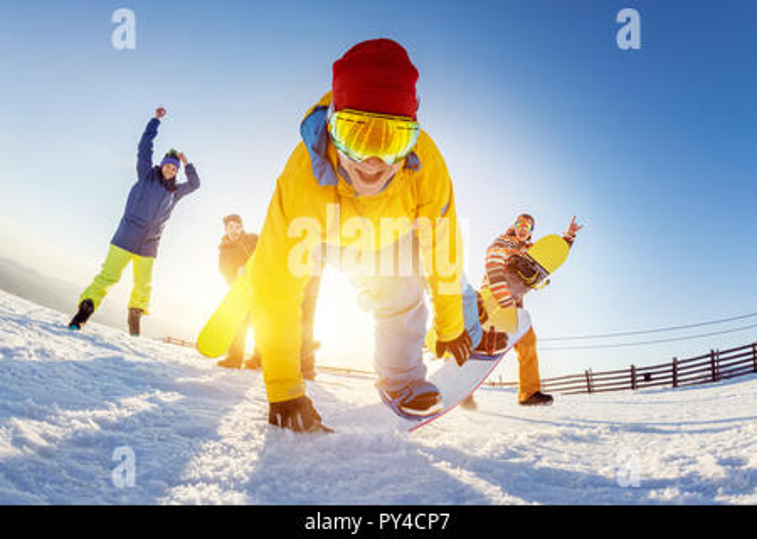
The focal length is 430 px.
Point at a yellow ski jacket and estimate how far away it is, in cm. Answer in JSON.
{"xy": [347, 224], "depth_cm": 107.1}
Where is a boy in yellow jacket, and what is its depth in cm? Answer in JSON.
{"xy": [362, 234], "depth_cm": 108.8}
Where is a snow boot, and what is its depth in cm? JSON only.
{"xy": [414, 400], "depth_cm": 114.3}
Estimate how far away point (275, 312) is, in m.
1.027
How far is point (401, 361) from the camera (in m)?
1.229
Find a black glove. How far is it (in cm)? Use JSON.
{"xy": [296, 416], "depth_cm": 97.0}
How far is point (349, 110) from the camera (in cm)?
88.7
